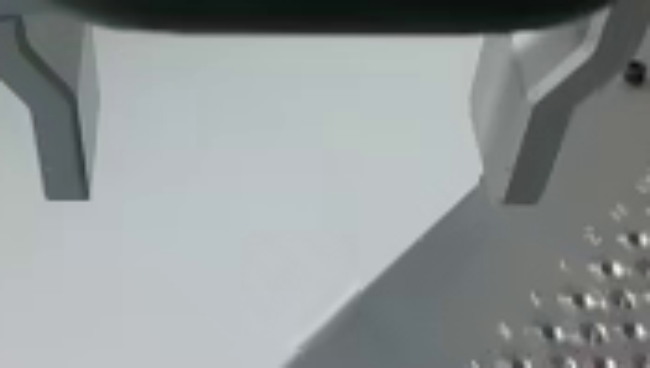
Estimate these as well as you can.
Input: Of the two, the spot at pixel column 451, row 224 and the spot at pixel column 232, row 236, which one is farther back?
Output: the spot at pixel column 232, row 236
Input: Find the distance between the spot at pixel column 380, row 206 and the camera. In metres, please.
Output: 1.32 m
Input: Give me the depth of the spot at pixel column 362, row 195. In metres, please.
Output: 1.33 m
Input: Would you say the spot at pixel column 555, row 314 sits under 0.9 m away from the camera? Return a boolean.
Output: true
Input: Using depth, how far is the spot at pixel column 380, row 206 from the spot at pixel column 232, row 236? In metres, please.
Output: 0.18 m
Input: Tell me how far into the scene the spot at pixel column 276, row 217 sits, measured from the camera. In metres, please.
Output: 1.31 m
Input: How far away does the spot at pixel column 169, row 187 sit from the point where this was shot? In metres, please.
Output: 1.34 m
